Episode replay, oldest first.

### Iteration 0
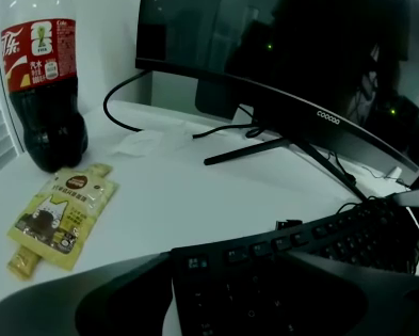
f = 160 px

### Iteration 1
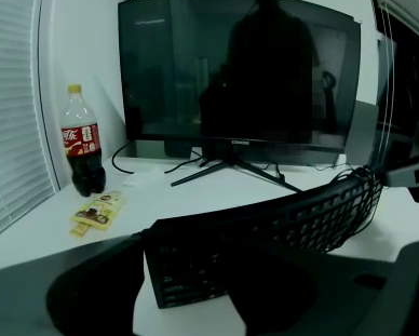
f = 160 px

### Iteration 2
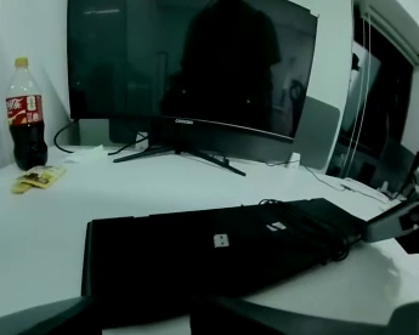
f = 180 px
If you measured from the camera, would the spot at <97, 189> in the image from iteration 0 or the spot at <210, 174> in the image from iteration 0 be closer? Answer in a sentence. The nearer one is the spot at <97, 189> in the image from iteration 0.
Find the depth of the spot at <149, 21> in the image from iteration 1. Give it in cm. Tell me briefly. 27.5 centimetres.
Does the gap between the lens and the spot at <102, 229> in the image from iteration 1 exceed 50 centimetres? No.
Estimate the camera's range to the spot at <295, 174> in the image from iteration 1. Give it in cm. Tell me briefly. Looks like 51.3 centimetres.
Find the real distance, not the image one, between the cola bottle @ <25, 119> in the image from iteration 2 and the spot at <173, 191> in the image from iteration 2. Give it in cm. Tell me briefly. Somewhere around 34.5 centimetres.
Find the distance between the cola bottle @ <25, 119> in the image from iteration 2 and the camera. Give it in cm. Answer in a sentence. The camera is 25.6 centimetres from the cola bottle @ <25, 119> in the image from iteration 2.
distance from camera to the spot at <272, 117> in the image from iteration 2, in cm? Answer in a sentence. The camera is 51.2 centimetres from the spot at <272, 117> in the image from iteration 2.
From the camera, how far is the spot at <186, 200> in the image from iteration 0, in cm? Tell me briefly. About 17.7 centimetres from the camera.
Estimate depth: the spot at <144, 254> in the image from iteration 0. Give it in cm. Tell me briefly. Somewhere near 12.4 centimetres.
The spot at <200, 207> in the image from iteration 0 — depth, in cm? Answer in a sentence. Its depth is about 17.4 centimetres.
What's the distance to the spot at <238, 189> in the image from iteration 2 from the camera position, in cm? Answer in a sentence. The camera is 39.7 centimetres from the spot at <238, 189> in the image from iteration 2.
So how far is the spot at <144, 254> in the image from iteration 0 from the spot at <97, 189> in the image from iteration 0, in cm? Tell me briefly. Approximately 8.7 centimetres.
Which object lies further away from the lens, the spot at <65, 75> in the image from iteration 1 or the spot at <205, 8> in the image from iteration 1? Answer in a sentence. The spot at <65, 75> in the image from iteration 1 is the farther one.
